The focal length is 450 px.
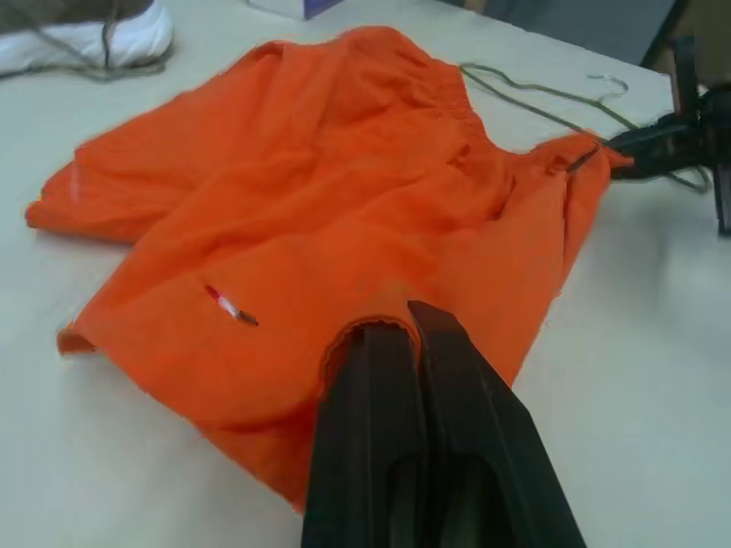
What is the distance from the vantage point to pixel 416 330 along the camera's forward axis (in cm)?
7.7

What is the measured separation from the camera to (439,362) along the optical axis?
2.73 inches

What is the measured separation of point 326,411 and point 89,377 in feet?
0.677

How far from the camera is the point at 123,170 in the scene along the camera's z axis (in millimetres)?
273

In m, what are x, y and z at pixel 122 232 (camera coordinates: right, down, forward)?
(-0.140, -0.027, 0.259)

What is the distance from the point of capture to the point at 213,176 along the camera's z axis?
26.4cm

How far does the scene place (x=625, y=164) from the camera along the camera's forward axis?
299 mm

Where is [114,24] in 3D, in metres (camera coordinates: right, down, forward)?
(-0.240, -0.244, 0.426)

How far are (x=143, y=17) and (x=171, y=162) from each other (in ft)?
0.870

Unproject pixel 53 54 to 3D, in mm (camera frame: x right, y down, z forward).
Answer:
(-292, -210, 416)

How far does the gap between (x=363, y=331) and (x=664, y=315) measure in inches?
10.98

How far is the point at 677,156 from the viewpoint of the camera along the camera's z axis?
0.285 meters

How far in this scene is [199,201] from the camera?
25.0 cm

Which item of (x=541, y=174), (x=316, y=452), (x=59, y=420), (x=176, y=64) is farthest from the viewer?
(x=176, y=64)

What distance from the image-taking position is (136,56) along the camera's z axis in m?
0.441

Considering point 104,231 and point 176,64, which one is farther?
point 176,64

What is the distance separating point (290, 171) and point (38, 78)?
324 millimetres

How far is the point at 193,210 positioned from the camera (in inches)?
9.67

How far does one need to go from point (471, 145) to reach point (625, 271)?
13.9cm

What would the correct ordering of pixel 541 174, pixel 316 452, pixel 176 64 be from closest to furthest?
pixel 316 452 < pixel 541 174 < pixel 176 64

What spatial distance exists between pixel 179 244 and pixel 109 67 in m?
0.322

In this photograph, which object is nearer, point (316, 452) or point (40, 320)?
point (316, 452)

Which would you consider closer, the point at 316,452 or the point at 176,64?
the point at 316,452
